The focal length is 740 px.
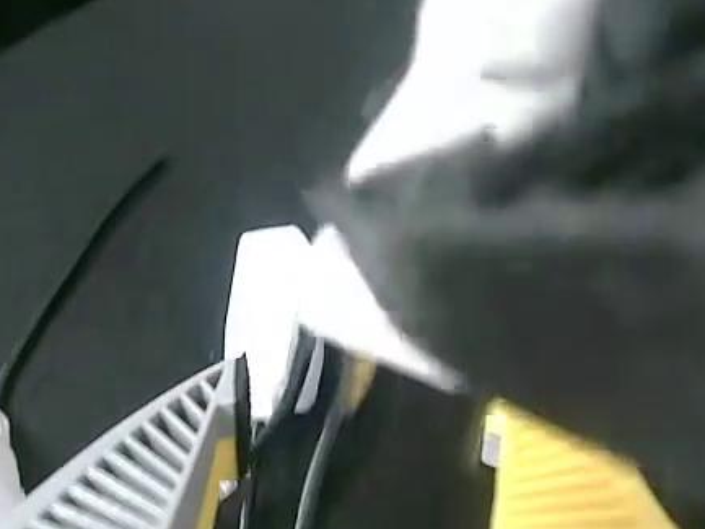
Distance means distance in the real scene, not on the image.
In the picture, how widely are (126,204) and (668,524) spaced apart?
0.261m

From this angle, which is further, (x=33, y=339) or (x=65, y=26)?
(x=65, y=26)

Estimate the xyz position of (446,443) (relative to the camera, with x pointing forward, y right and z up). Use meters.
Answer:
(0.215, 0.026, -0.051)

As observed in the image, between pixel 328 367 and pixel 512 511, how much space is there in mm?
144

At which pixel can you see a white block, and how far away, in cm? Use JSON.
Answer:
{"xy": [267, 297], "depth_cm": 22.9}

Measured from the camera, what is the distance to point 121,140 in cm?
33.6

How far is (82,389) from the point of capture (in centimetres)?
25.0

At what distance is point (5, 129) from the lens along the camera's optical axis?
1.187 ft

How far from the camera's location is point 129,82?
367mm

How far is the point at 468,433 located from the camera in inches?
8.48

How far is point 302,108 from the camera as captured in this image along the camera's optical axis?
1.065 feet

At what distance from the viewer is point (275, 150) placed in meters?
0.310

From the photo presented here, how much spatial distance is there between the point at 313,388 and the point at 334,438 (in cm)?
1.6

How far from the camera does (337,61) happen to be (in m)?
0.342

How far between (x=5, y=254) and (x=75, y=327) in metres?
0.061

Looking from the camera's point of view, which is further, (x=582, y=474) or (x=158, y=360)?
(x=158, y=360)

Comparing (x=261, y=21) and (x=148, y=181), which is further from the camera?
(x=261, y=21)

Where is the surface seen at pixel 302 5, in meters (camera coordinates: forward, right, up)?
(0.380, -0.026, 0.134)
